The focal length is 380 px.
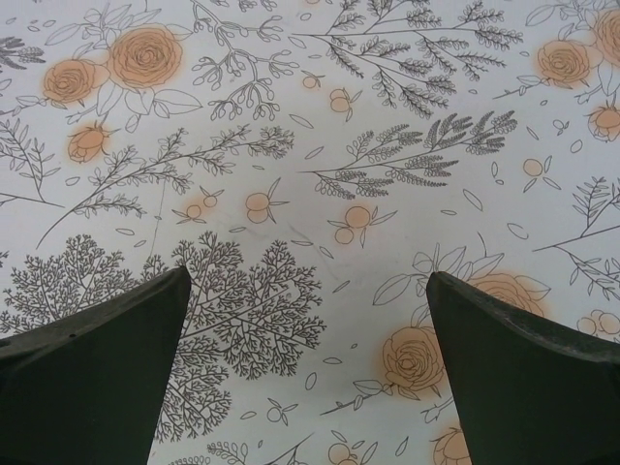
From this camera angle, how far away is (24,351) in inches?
2.78

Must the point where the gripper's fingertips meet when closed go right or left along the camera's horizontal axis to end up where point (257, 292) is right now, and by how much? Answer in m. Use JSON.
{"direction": "left", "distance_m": 0.023}

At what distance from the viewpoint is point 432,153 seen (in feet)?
0.614

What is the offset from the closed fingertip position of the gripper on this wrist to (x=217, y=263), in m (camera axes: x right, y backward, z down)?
(-0.041, -0.025, -0.004)

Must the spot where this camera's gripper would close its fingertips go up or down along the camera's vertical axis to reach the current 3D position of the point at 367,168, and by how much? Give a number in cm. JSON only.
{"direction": "up", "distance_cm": 5.0}

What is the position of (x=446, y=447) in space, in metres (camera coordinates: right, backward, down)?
(0.055, -0.154, 0.088)

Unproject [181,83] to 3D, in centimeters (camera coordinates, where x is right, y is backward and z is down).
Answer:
(-6.8, -19.8, -7.7)

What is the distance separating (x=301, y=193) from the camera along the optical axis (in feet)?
0.598

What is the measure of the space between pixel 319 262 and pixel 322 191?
3.4 centimetres

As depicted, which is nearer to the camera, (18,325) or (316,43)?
(18,325)

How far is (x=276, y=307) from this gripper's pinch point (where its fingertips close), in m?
0.028

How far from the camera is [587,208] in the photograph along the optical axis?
17.9 cm

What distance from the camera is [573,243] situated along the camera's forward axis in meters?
0.175

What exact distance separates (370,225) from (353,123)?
53 mm

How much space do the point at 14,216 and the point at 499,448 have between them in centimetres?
21.7

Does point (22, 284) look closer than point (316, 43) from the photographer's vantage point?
Yes

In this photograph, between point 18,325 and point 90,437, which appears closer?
point 90,437

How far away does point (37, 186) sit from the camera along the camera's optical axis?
18.4 centimetres

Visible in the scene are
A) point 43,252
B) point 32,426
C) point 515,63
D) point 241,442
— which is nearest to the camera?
point 32,426

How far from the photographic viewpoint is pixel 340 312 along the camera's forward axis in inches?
6.61

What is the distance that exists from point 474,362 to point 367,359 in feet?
0.202

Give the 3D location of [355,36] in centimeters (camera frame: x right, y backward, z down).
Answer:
(2.3, -20.5, -10.5)

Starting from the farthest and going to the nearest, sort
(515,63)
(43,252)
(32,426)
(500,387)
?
1. (515,63)
2. (43,252)
3. (500,387)
4. (32,426)

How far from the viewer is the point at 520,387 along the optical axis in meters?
0.084

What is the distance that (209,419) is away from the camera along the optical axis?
0.516 feet

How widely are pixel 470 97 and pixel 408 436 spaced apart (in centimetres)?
16.4

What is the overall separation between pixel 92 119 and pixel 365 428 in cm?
19.6
